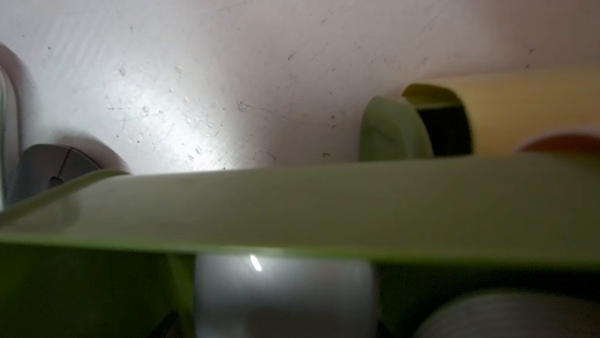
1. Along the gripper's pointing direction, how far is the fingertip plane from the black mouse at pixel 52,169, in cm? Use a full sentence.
The axial distance from the jaws to the black mouse at pixel 52,169 is 6.9 cm.
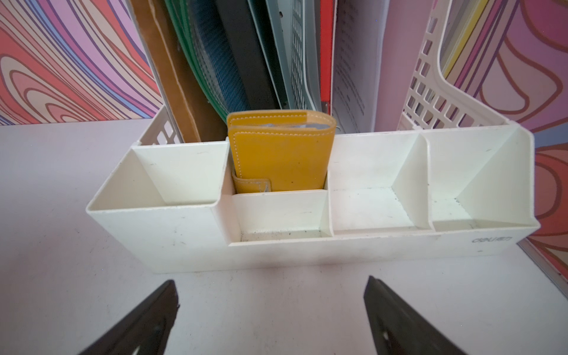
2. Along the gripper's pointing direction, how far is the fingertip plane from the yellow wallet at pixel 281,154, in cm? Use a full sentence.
The axial distance from the jaws to the yellow wallet at pixel 281,154 is 7.1 cm.
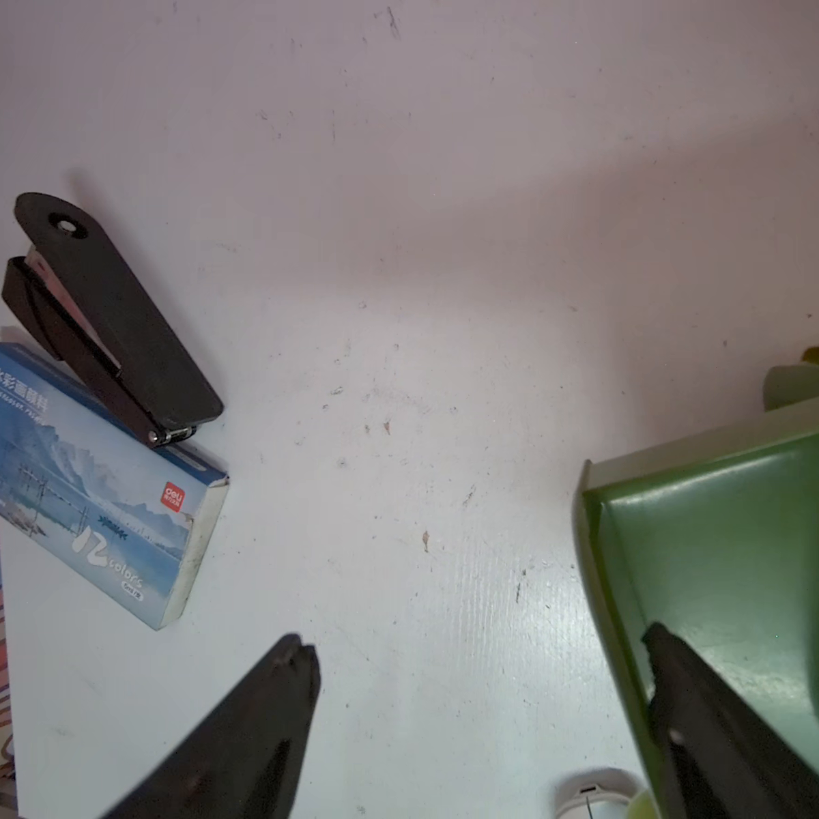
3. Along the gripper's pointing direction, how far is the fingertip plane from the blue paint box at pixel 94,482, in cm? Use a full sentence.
The axial distance from the jaws to the blue paint box at pixel 94,482 is 17.0 cm.
